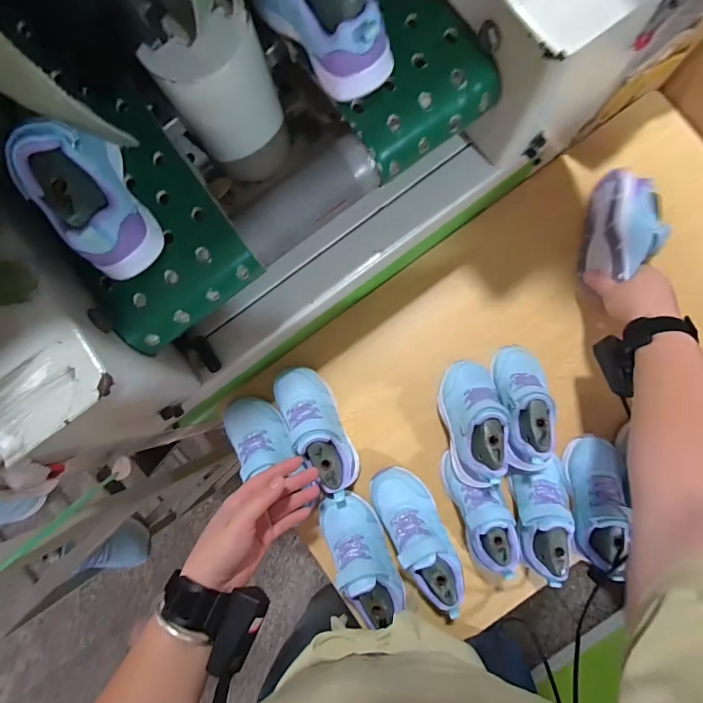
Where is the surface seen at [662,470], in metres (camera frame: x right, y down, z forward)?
(0.265, 0.102, 0.347)

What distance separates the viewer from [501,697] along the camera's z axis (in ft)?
0.828

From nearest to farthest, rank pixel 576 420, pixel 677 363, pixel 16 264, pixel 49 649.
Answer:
pixel 16 264
pixel 677 363
pixel 576 420
pixel 49 649

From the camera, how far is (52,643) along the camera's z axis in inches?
53.97

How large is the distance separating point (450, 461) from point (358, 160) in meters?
0.392

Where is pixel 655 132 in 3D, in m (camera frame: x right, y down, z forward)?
(0.448, -0.322, 0.601)

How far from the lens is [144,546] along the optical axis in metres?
0.719

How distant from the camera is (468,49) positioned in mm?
367

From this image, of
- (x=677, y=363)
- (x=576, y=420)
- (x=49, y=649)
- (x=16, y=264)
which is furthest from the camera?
(x=49, y=649)

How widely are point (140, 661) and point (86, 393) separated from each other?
0.250 metres

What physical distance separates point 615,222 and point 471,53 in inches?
12.10

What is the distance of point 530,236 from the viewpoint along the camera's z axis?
0.589m

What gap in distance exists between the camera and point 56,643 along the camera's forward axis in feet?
4.529

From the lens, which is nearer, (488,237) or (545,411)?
(545,411)

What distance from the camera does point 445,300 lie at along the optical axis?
23.65 inches

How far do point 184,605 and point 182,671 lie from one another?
0.055 m

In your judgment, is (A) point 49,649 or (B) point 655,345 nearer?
(B) point 655,345

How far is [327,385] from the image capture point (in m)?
0.590

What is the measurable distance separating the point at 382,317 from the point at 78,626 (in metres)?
1.590

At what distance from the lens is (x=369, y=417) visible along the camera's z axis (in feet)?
1.962

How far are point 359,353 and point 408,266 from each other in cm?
14.6

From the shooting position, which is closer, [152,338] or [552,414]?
[152,338]

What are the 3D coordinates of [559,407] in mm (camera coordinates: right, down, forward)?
(296, 79, 580)
